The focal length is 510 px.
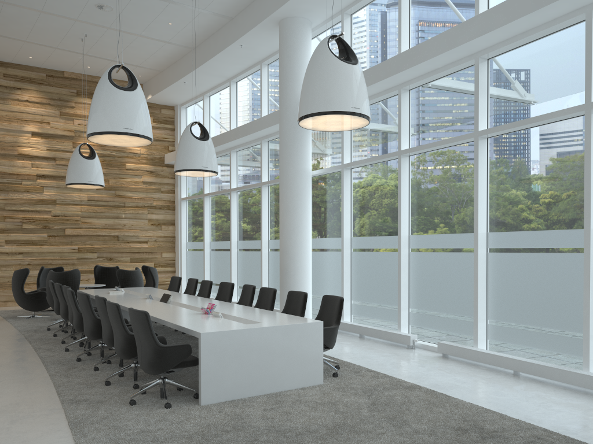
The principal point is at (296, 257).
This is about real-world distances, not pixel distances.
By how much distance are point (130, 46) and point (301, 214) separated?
6.79 metres

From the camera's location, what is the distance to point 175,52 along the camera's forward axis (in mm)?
13341

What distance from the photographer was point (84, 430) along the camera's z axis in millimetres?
4398

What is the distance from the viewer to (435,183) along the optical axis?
26.3 feet

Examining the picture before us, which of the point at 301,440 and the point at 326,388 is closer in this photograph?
the point at 301,440

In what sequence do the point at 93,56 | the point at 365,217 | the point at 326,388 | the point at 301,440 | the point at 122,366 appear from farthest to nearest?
1. the point at 93,56
2. the point at 365,217
3. the point at 122,366
4. the point at 326,388
5. the point at 301,440

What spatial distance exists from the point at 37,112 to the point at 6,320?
20.8 feet

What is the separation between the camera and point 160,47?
13.0m

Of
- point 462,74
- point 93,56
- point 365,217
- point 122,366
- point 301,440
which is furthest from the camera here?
point 93,56

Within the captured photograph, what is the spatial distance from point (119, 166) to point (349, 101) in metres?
11.5

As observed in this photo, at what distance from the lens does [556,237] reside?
6251 mm

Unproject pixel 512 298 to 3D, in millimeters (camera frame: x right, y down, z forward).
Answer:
(2870, 546, 6814)

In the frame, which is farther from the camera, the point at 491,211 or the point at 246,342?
the point at 491,211

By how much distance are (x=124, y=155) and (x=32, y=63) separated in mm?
3381

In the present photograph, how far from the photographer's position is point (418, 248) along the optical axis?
27.4 feet

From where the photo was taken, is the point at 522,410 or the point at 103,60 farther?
the point at 103,60

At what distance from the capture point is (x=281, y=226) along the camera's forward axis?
10313 mm

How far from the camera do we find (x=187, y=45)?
42.4ft

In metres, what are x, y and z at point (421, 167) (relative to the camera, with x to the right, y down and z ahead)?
(2.02, -1.45, 8.28)

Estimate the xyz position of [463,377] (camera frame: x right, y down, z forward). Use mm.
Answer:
(2042, 1466, 6277)

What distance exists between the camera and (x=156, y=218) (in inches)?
636

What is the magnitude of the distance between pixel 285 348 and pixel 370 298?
4075 mm

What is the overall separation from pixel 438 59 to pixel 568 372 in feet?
14.9
